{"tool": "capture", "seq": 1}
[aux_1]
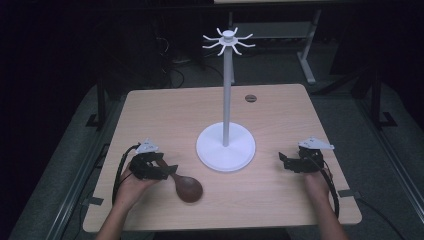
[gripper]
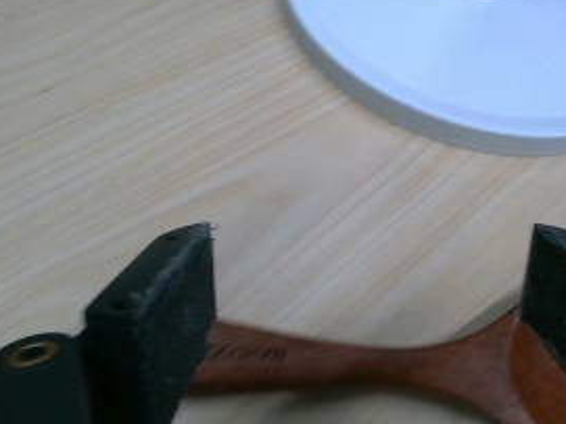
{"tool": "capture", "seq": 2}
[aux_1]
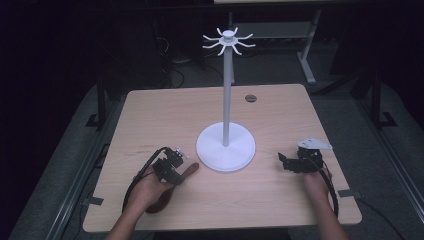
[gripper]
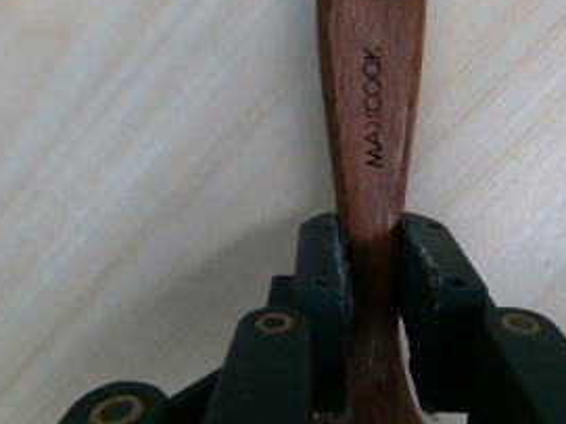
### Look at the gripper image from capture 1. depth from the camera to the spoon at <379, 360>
~0.134 metres

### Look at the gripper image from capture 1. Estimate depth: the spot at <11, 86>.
~0.199 metres

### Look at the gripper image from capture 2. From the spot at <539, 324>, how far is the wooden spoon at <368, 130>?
~0.046 metres

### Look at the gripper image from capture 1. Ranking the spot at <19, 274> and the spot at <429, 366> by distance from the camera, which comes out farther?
the spot at <19, 274>

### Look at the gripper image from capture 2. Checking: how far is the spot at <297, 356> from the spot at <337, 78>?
~0.053 metres

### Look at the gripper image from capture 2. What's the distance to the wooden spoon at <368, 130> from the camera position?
~0.088 metres

